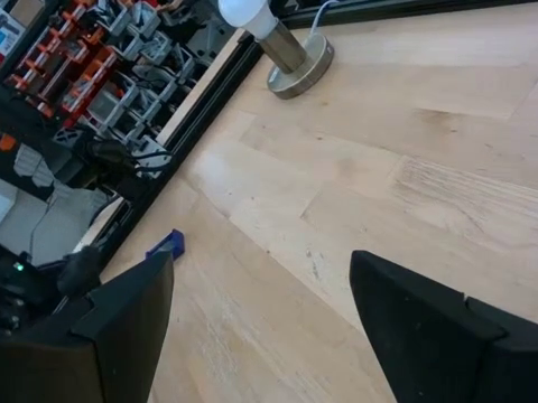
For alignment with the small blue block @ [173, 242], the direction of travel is left.
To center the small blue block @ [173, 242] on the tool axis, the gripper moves 3.2 in left and 6.4 in down.
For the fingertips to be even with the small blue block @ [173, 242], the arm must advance 13.2 in.
